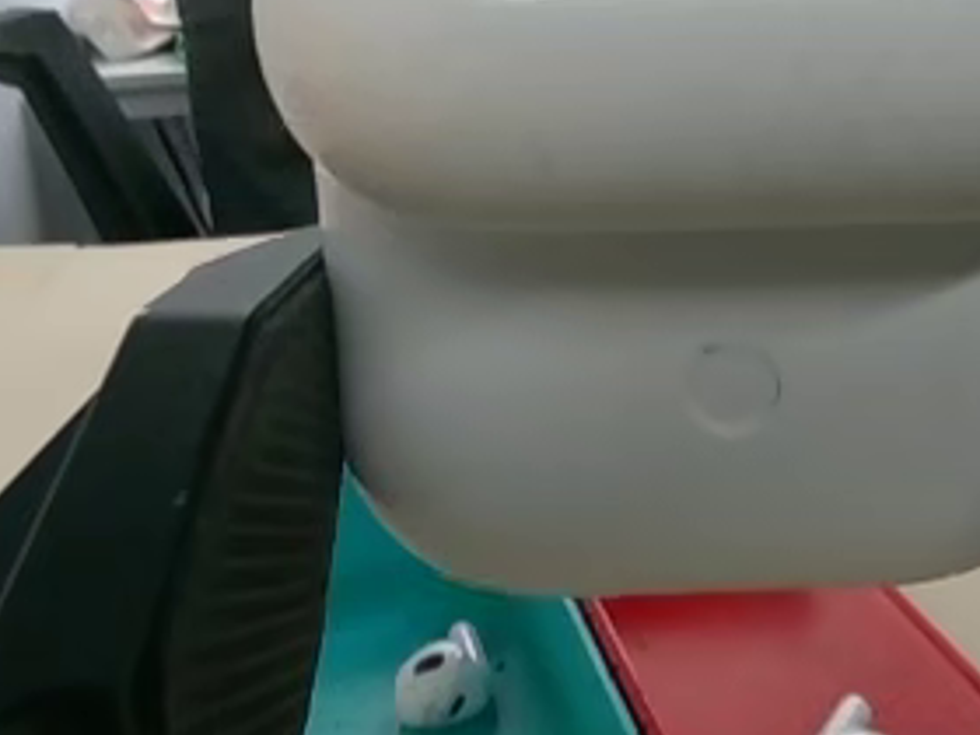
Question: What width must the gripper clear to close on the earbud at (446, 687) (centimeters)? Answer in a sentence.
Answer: The real width of the earbud at (446, 687) is roughly 2.1 centimeters.

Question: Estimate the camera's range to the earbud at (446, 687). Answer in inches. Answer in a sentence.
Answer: The earbud at (446, 687) is at a depth of 11.8 inches.

